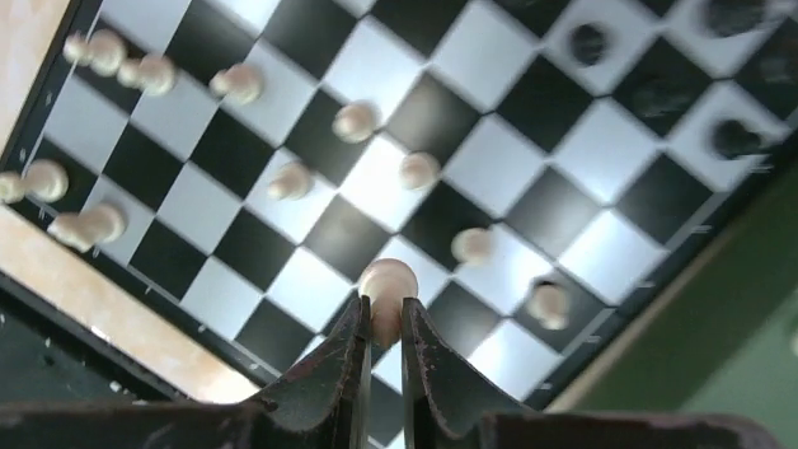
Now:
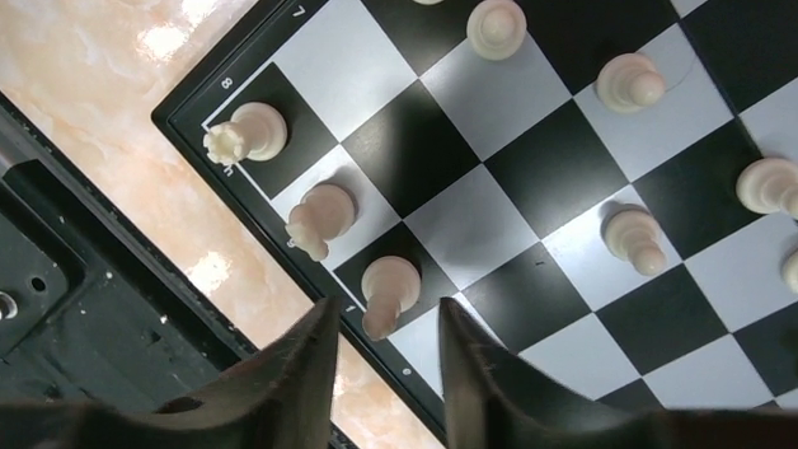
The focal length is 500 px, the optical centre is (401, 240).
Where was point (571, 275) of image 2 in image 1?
[274, 220]
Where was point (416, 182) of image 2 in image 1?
[154, 185]
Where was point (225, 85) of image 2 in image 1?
[22, 155]
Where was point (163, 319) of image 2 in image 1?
[47, 343]
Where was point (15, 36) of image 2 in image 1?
out of view
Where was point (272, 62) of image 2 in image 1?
[45, 133]
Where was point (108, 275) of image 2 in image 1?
[2, 319]
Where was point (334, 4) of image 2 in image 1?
[66, 87]
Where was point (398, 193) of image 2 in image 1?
[146, 196]
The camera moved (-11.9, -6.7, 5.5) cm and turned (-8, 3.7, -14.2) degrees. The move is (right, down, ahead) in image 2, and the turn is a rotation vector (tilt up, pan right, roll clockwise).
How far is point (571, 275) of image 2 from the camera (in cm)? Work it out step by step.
In image 1: (274, 220)
Lens distortion: small
With the camera's turn undone = (274, 220) rotated by (8, -3.7, 14.2) degrees = (254, 113)
Disparity in x = 254 - 571 = -317 px
Pixels from centre = 254 - 401 = -147 px
Depth = (focal length * move right - pixels from centre * move ahead) / disparity = (500 * (-11.9) - (-147) * 5.5) / (-317) = (-5950 - (-808.5)) / (-317) = -5141.5 / (-317) = 16.2 cm
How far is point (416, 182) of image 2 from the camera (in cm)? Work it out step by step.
In image 1: (154, 185)
Lens distortion: small
With the camera's turn undone = (154, 185) rotated by (8, -3.7, 14.2) degrees = (135, 42)
Disparity in x = 135 - 416 = -281 px
Pixels from centre = 135 - 401 = -266 px
Depth = (focal length * move right - pixels from centre * move ahead) / disparity = (500 * (-11.9) - (-266) * 5.5) / (-281) = (-5950 - (-1463)) / (-281) = -4487 / (-281) = 16.0 cm
